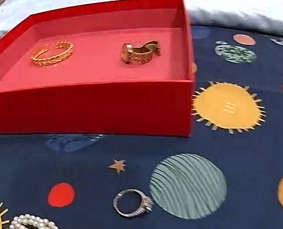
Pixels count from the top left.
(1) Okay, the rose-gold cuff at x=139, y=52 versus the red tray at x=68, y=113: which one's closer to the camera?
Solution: red tray
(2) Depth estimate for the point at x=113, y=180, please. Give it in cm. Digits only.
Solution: 17.8
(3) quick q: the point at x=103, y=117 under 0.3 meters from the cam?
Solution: yes
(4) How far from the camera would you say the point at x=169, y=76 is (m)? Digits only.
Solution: 0.276
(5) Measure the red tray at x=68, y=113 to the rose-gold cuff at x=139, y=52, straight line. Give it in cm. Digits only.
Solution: 14.5
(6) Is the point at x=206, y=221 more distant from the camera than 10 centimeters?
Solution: yes
